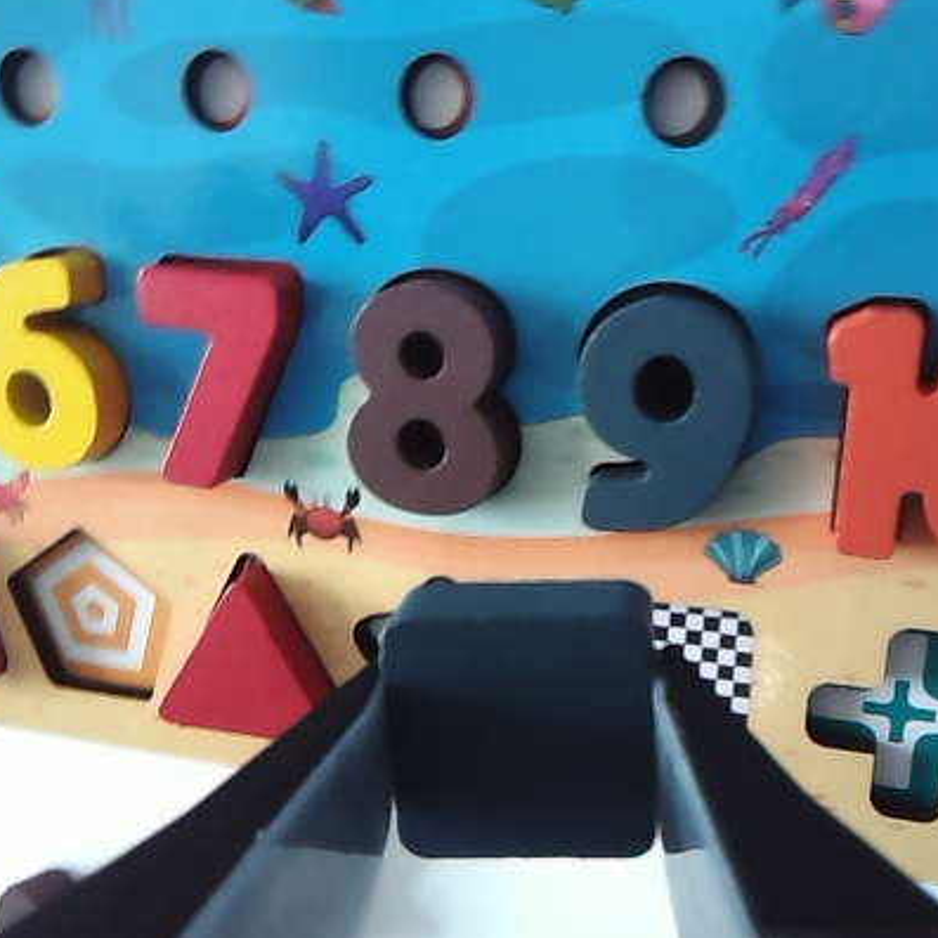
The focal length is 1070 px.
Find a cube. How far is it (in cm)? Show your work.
Pixel: (520, 719)
Edge pixels: (518, 584), (518, 856)
Apparent span = 856 − 584 = 272 px
Physical span ≈ 3.0 cm
Distance from the camera = focal length × physical span / apparent span = 1070 × 3.0 / 272 = 11.8 cm
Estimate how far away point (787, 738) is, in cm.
21.0
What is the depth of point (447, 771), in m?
0.118
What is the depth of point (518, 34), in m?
0.183
